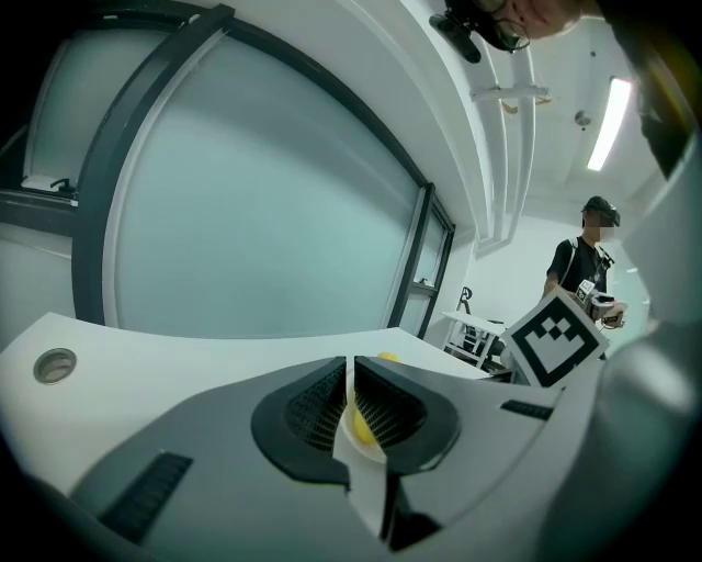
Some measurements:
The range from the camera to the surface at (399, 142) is 79.3 cm.
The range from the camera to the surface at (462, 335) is 183.0 cm.
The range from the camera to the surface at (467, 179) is 111.6 cm.
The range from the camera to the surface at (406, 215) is 112.7 cm.
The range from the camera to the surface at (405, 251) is 120.4 cm.
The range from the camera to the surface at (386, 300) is 122.6 cm.
